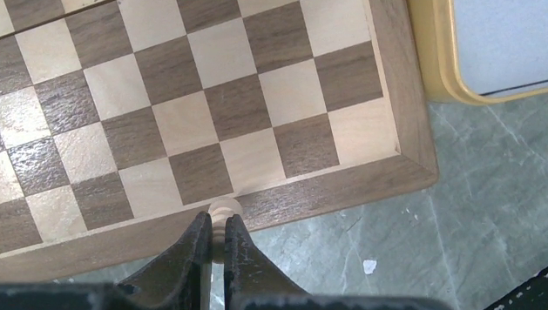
Q1. What depth would a depth sensor at the camera report for the spot at (529, 56)?
A1. 229 mm

Q2. Can you tell how much farther the camera is from the spot at (46, 107) than from the spot at (199, 271)?
A2. 117 mm

Q3. How far back from the lens is the spot at (145, 225)?
A3. 215 mm

Q4. The spot at (525, 111) — depth?
A4. 238 mm

